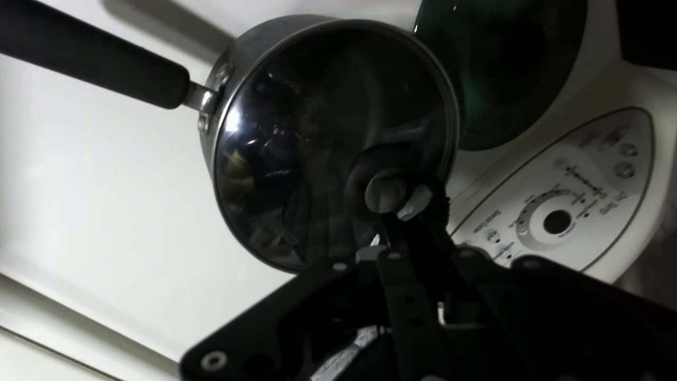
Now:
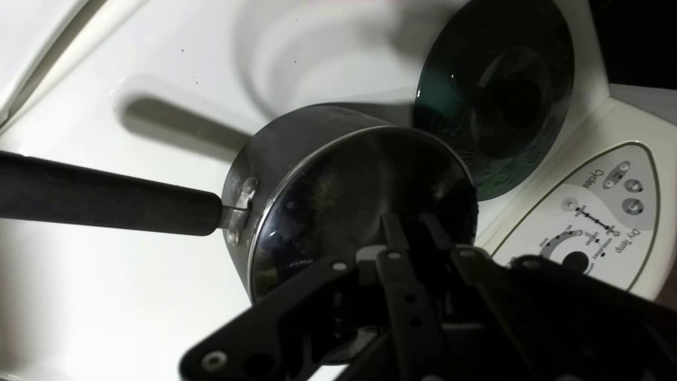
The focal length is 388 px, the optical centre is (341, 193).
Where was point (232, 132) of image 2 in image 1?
[217, 32]
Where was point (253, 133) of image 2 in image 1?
[237, 35]
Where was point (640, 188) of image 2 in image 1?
[634, 153]
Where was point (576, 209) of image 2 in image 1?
[567, 169]
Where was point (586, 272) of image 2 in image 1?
[566, 232]
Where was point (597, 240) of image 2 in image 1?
[583, 200]
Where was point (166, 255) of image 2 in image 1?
[142, 152]
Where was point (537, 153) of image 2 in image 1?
[535, 106]
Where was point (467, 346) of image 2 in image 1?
on the gripper
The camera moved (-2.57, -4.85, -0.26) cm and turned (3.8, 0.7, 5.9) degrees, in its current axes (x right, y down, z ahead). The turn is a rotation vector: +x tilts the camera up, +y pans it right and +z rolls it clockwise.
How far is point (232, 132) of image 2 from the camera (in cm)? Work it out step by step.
In image 1: (217, 32)
Lens distortion: small
With the camera's turn undone = (217, 32) rotated by (-3.8, -0.7, -5.9) degrees = (200, 74)
Shift in y = 74 - 132 = -58 px
Pixels from centre = 74 - 193 = -119 px
Depth = (focal length * move down - pixels from centre * move ahead) / shift = (388 * (-4.85) - (-119) * (-0.26)) / (-58) = (-1881.8 - 30.94) / (-58) = -1912.74 / (-58) = 33.0 cm
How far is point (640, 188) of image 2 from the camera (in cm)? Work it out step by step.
In image 1: (634, 153)
Lens distortion: small
With the camera's turn undone = (634, 153) rotated by (-3.8, -0.7, -5.9) degrees = (620, 150)
Shift in y = 150 - 188 = -38 px
Pixels from centre = 150 - 193 = -43 px
Depth = (focal length * move down - pixels from centre * move ahead) / shift = (388 * (-4.85) - (-43) * (-0.26)) / (-38) = (-1881.8 - 11.18) / (-38) = -1892.98 / (-38) = 49.8 cm
